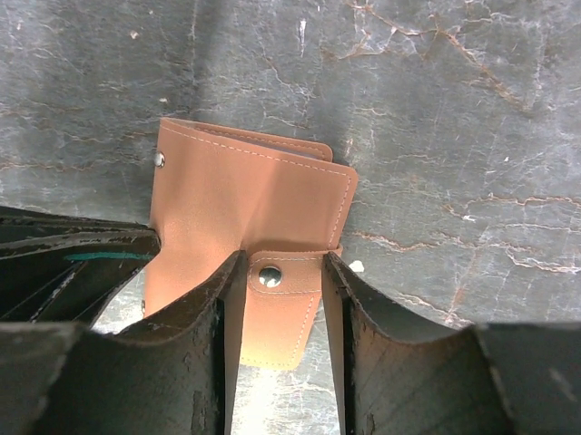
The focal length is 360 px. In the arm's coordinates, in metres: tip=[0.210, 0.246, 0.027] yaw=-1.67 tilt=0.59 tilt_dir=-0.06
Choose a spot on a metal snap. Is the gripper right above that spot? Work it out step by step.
Metal snap: at (270, 275)
Spot straight below the gripper: (284, 258)
Gap right in the picture ≈ -0.005 m
Gap up in the picture ≈ -0.009 m
Picture right, in the arm's axes = (cos(yaw), sin(yaw)) = (cos(-1.67), sin(-1.67)) = (-0.099, -0.995)
Picture up, in the arm's axes = (-sin(yaw), cos(yaw)) = (0.995, -0.099)
Move = gap right × picture right + gap up × picture up = -0.005 × (-0.099, -0.995) + (-0.009) × (0.995, -0.099) = (-0.008, 0.006) m
New position = tip + move = (0.210, 0.246) + (-0.008, 0.006) = (0.202, 0.252) m
Distance to move = √((-0.008)² + 0.006²) = 0.010 m
Lined up (within 0.02 m)? 0.010 < 0.02, so yes
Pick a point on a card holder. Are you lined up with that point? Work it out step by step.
Card holder: at (267, 195)
Spot straight below the gripper: (284, 258)
Gap right in the picture ≈ -0.006 m
Gap up in the picture ≈ 0.028 m
Picture right, in the arm's axes = (cos(yaw), sin(yaw)) = (cos(-1.67), sin(-1.67)) = (-0.099, -0.995)
Picture up, in the arm's axes = (-sin(yaw), cos(yaw)) = (0.995, -0.099)
Move = gap right × picture right + gap up × picture up = -0.006 × (-0.099, -0.995) + 0.028 × (0.995, -0.099) = (0.028, 0.003) m
New position = tip + move = (0.210, 0.246) + (0.028, 0.003) = (0.238, 0.249) m
Distance to move = √(0.028² + 0.003²) = 0.028 m
Lined up (within 0.02 m)? 0.028 ≥ 0.02, so no
